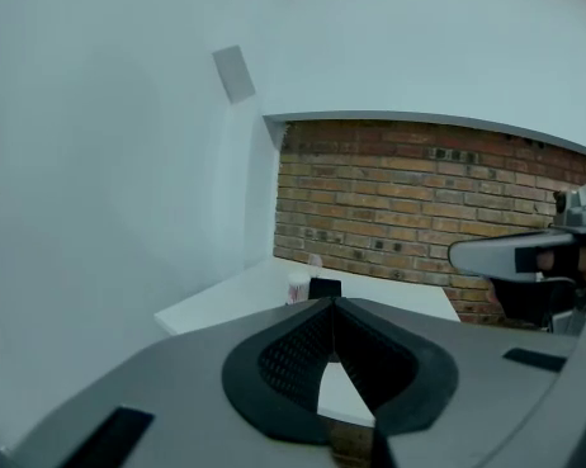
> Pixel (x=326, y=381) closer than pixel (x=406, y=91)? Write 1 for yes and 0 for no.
1
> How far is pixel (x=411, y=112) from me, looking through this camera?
48.7cm
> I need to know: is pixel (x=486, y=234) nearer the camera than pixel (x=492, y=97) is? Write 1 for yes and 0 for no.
0
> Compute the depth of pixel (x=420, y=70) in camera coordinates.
42.9cm
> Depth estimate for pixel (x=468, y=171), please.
53.7cm
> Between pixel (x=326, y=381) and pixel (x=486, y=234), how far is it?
79.1cm
